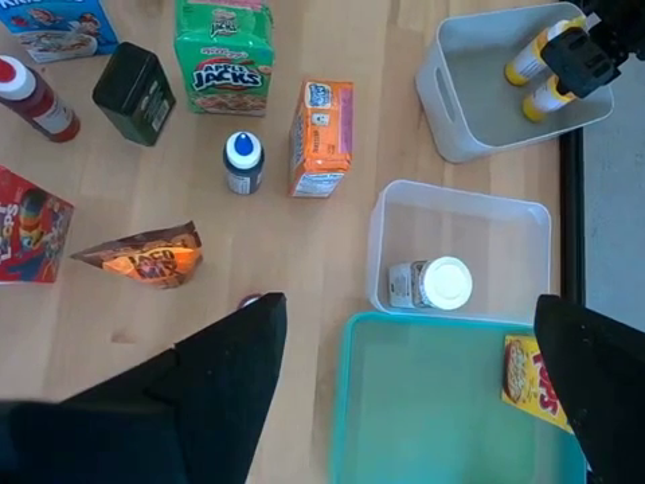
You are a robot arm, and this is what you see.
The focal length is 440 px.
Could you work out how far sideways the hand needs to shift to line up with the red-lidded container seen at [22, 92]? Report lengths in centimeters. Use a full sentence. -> The horizontal offset in the image from the tool tip to the red-lidded container seen at [22, 92] is 26.9 cm left.
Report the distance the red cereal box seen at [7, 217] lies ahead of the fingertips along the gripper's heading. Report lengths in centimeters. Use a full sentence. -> The axial distance from the jaws to the red cereal box seen at [7, 217] is 18.7 cm.
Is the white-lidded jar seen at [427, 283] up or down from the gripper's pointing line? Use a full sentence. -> For pointing at the white-lidded jar seen at [427, 283], the required vertical shift in the gripper frame is down.
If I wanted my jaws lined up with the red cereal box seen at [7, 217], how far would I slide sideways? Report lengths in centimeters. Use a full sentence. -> To line the gripper up with the red cereal box seen at [7, 217], it needs to move 26.3 cm left.
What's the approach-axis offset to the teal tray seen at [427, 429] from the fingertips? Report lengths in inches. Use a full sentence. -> Along the gripper's pointing direction, the teal tray seen at [427, 429] lies ahead of the fingertips by 10.4 in.
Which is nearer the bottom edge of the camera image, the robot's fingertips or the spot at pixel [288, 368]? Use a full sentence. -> The spot at pixel [288, 368] is nearer the bottom of the camera image than the robot's fingertips.
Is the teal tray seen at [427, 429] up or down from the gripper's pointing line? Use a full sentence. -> In the gripper's frame, pointing straight at the teal tray seen at [427, 429] requires the gripper to move down.
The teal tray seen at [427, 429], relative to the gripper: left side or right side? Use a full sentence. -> With respect to the fingers, the teal tray seen at [427, 429] is located on the right.
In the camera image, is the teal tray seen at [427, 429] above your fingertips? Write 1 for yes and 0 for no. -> 0.
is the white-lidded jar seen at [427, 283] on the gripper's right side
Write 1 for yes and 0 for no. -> 1
